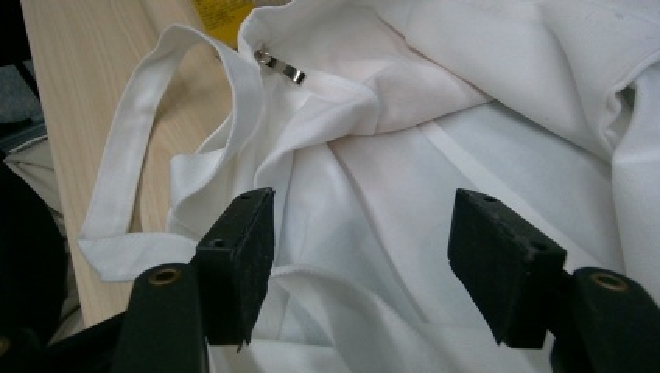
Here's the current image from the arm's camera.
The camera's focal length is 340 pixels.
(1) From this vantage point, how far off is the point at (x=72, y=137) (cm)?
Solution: The point at (x=72, y=137) sits about 24.9 cm away.
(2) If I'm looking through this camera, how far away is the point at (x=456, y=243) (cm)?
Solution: Looks like 9.6 cm.
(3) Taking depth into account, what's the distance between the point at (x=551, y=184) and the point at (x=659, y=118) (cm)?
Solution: I'd say 5.3 cm.
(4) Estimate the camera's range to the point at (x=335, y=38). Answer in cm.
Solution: Close to 23.7 cm.
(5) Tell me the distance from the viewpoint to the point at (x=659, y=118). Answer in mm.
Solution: The depth is 148 mm.
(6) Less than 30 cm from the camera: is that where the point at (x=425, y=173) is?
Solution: yes
